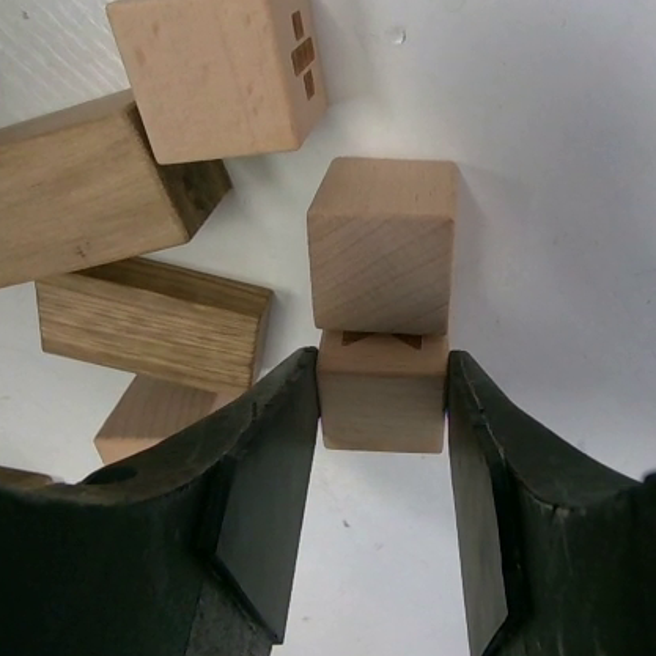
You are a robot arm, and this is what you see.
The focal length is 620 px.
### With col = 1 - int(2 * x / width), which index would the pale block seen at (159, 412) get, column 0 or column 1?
column 1

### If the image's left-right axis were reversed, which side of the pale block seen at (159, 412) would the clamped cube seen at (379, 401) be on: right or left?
left

